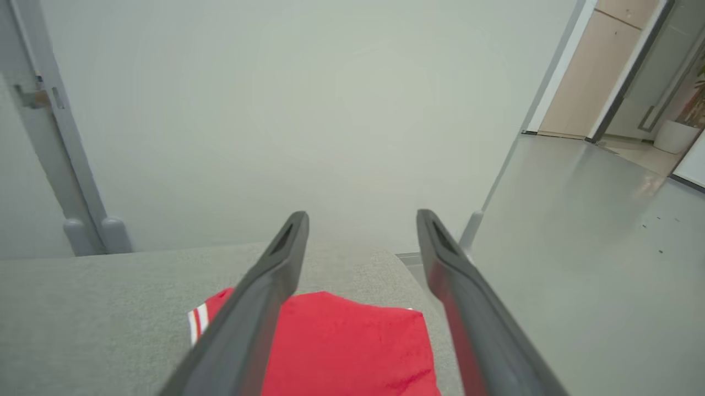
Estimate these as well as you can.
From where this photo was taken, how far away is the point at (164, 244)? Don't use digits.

Twenty-five inches.

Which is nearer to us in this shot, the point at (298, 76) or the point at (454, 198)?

The point at (298, 76).

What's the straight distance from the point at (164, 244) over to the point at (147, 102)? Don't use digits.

Thirteen inches.

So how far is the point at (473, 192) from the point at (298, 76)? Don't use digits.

Twenty-four inches.

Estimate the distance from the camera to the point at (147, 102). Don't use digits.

Nineteen inches.

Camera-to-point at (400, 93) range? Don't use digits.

Twenty-five inches.

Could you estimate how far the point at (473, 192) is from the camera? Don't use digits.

Thirty-three inches.

